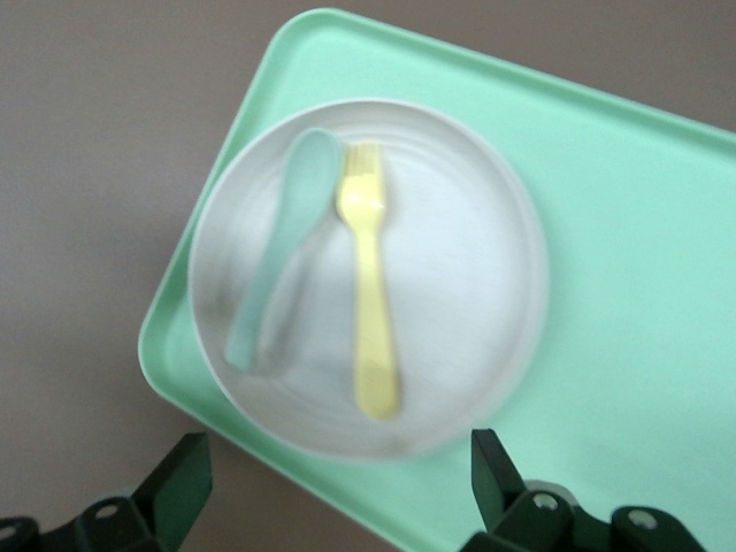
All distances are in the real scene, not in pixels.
How far is it from pixel column 261, row 112 over to pixel column 269, row 45?
=> about 4.2 cm
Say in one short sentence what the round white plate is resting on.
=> The plate is resting on a mint green tray.
I want to know how far pixel column 313, row 81 is from the camera.
=> about 28.4 cm
How long would a straight line from pixel column 313, row 81 to the plate at column 460, row 289 be?
=> about 16.3 cm
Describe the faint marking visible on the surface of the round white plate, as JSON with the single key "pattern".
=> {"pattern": "faint concentric rings"}
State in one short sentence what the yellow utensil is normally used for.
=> It is a fork, used for picking up and eating food.
How much distance separates the camera from the plate at column 460, row 289?
=> about 24.7 cm
